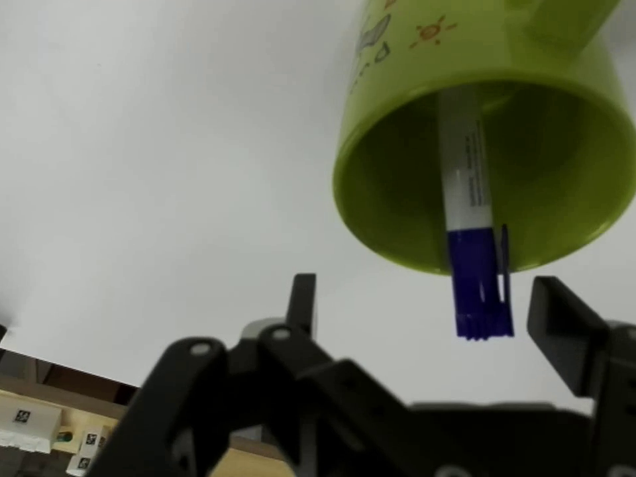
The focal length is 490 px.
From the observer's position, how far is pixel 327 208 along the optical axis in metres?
0.304

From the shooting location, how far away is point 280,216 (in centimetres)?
31.8

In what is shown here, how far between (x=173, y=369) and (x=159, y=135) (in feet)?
0.649

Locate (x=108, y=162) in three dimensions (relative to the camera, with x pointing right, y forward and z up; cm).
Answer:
(-12.6, 29.9, 4.6)

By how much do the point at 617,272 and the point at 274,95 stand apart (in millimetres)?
254

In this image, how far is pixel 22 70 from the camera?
0.252 metres

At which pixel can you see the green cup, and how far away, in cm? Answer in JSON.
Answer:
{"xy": [546, 159], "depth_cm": 18.2}

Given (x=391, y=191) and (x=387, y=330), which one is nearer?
(x=391, y=191)

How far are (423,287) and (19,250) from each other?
0.320m

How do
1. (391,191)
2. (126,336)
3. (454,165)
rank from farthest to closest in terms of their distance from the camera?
(126,336), (391,191), (454,165)

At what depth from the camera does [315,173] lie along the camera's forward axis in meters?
0.281

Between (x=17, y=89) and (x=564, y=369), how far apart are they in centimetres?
28.6

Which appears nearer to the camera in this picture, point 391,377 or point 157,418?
point 157,418

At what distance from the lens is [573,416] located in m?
0.093

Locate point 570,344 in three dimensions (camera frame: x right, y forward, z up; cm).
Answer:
(7.2, 13.5, -3.0)

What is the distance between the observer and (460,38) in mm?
134

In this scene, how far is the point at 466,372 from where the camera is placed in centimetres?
48.0

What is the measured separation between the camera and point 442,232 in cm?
19.2
